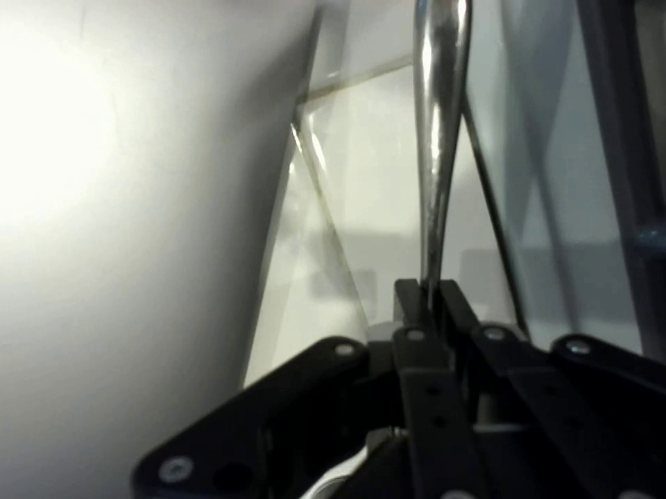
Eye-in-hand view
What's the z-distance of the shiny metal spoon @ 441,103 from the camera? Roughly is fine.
The camera is 15 cm from the shiny metal spoon @ 441,103.
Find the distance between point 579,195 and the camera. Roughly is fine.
19 cm.
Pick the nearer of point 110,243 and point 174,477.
The closer one is point 174,477.
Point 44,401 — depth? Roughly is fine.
That's 19 cm.
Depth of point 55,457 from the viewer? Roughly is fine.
About 20 cm.
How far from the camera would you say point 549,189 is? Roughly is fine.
Its depth is about 19 cm.
